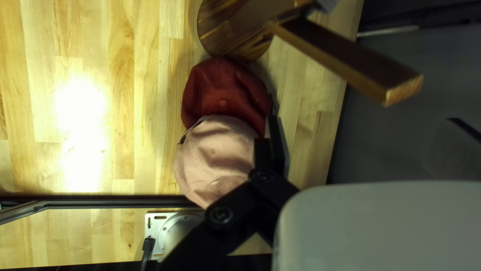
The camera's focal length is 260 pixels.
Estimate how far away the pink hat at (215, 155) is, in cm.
49.2
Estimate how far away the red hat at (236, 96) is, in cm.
49.9
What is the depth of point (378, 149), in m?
0.552
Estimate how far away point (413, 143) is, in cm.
47.5
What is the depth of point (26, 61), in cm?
49.3
